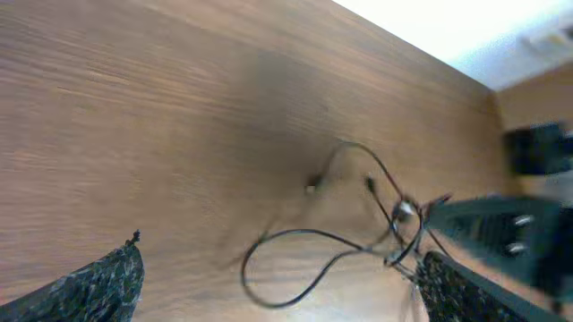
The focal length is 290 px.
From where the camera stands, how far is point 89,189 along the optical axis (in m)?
0.214

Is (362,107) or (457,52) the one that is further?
(457,52)

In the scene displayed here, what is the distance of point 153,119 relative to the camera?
0.255 m

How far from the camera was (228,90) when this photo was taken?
310 mm

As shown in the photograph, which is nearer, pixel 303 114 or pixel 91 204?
pixel 91 204

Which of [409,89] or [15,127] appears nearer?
[15,127]

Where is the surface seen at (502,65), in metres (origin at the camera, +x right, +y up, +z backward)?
(0.538, 0.239, -0.718)

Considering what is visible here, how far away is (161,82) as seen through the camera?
26.9cm

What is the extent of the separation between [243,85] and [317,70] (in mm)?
129

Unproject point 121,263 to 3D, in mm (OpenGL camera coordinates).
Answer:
(-48, -29, -83)

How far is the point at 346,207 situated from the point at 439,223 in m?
0.135

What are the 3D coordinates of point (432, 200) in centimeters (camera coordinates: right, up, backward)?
(24.5, -6.6, -48.5)

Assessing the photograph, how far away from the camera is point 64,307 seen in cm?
6.2

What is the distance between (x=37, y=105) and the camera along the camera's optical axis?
0.209 meters

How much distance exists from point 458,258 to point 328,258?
0.965 ft

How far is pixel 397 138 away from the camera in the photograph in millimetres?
475

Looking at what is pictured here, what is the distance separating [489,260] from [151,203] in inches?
10.65

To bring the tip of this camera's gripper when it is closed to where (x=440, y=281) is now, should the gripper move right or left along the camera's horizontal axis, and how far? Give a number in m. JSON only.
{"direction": "right", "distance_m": 0.047}

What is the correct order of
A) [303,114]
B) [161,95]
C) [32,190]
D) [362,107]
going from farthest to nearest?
[362,107], [303,114], [161,95], [32,190]

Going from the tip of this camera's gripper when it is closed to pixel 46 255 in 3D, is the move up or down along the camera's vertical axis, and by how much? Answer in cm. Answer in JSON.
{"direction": "down", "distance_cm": 2.8}

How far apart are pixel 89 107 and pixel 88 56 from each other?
0.151 ft

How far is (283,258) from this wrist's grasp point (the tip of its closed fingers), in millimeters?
206

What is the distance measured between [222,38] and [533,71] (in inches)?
33.06

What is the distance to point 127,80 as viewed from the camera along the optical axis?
0.826 ft

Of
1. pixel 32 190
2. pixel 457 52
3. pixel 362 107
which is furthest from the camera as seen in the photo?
pixel 457 52

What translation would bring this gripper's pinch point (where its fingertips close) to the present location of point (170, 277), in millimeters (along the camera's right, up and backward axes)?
(-91, -58, -133)

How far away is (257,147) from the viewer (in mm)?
310
